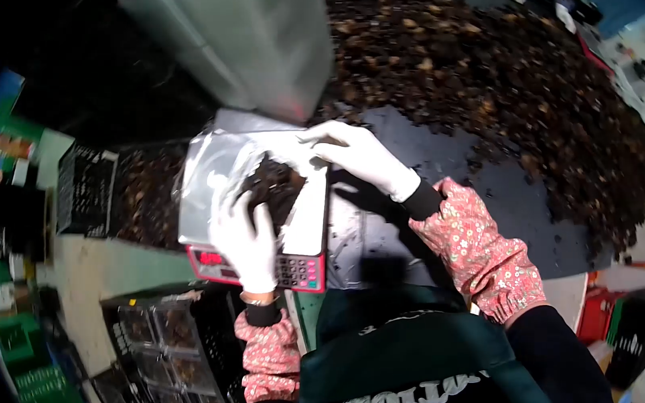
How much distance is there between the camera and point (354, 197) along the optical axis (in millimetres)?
519

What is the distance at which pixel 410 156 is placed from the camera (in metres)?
0.508

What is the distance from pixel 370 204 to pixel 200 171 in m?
0.359

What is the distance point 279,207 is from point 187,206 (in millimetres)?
214

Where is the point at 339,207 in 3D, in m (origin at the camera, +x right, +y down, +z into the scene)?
(0.035, 0.012, 0.514)

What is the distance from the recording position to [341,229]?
1.651 ft

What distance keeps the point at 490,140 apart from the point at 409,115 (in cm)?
22.3

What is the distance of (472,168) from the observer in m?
0.483

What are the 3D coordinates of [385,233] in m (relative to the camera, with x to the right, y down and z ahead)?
(0.131, 0.066, 0.496)

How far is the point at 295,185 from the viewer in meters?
0.392

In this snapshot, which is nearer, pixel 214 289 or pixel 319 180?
pixel 319 180

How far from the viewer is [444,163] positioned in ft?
1.654

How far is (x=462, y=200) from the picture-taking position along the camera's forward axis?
264 mm

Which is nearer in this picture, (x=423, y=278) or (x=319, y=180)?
(x=319, y=180)

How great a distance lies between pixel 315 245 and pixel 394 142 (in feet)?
0.939

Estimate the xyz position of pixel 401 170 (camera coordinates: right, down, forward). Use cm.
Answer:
(9.7, -4.0, 29.4)

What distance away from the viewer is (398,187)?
0.971 feet

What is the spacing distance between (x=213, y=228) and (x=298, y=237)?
0.471 feet

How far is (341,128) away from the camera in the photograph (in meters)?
0.301

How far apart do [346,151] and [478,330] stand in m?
0.261

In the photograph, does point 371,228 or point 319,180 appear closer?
point 319,180
